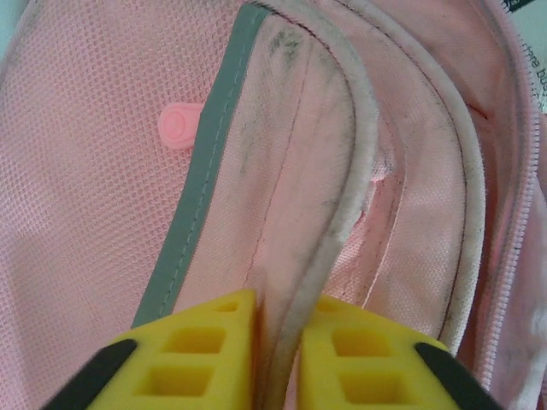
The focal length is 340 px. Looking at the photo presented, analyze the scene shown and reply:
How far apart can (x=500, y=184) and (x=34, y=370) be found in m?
0.195

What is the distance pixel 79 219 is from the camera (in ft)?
0.433

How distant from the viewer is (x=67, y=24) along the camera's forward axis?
0.399ft

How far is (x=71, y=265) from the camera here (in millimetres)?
135

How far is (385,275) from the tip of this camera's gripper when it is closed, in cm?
4.3

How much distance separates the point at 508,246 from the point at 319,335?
0.079 metres

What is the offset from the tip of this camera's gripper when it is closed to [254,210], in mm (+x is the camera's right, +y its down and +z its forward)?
(-7, -27, 17)

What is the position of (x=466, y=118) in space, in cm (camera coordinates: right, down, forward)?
(6.6, -2.9, 11.3)

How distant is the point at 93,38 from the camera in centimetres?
12.2

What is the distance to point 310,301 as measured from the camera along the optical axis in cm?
7.7

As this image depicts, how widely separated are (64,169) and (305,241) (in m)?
0.105

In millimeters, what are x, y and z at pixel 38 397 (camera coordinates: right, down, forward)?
(-97, 80, 137)

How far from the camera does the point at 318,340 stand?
65 millimetres

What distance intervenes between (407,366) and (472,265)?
64mm

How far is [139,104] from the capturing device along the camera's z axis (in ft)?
0.409

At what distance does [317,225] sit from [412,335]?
0.031 m

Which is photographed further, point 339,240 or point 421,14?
point 421,14

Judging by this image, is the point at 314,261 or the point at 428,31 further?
the point at 428,31

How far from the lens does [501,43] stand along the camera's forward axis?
113mm

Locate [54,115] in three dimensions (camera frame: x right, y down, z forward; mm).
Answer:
(-84, -34, 128)

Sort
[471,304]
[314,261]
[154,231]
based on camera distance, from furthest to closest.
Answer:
[154,231], [471,304], [314,261]

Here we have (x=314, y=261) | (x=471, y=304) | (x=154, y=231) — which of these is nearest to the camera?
(x=314, y=261)

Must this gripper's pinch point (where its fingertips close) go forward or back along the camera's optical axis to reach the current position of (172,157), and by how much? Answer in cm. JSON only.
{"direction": "forward", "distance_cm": 3.0}

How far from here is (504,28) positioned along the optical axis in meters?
0.110

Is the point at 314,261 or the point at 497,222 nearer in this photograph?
the point at 314,261

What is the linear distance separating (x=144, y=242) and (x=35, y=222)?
46 millimetres

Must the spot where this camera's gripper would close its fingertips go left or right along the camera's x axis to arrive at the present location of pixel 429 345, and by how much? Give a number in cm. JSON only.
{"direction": "right", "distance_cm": 2.9}
